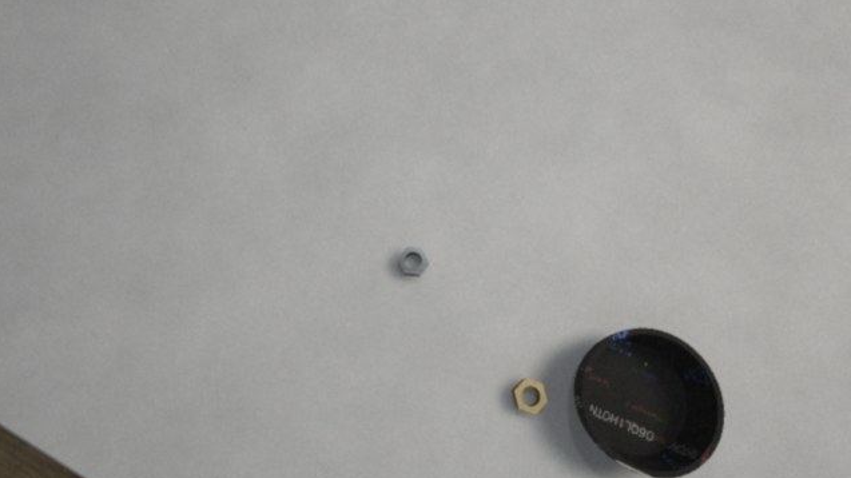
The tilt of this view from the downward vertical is 16°.
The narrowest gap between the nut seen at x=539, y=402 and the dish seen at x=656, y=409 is 1.4cm.
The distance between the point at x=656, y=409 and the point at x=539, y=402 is 6.6cm.
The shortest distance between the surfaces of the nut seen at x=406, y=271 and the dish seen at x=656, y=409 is 10.0cm.
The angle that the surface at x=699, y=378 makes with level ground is 85°.
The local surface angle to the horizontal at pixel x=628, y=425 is 0°.
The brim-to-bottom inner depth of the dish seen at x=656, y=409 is 2.2cm.
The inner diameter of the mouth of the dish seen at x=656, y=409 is 6.5cm.
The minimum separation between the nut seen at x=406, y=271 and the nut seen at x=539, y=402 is 8.2cm.
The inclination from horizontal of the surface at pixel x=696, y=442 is 84°.
